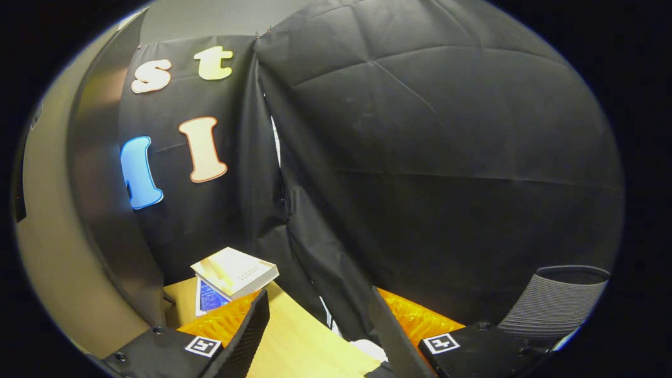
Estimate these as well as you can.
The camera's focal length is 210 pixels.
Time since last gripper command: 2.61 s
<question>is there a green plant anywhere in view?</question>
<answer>No, I can't see a plant in this photo.</answer>
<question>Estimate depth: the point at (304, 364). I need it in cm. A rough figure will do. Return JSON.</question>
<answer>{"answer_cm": 26}</answer>
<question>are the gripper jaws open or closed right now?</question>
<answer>The jaws are open, with a clear gap between them.</answer>
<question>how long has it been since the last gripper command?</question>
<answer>It has been 2.61 s since the last gripper command.</answer>
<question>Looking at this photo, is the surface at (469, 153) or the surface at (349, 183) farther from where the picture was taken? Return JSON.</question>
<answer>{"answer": "surface at (349, 183)"}</answer>
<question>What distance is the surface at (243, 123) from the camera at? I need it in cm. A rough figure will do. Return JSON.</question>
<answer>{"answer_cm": 86}</answer>
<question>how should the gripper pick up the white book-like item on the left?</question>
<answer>Grip it gently by its edges</answer>
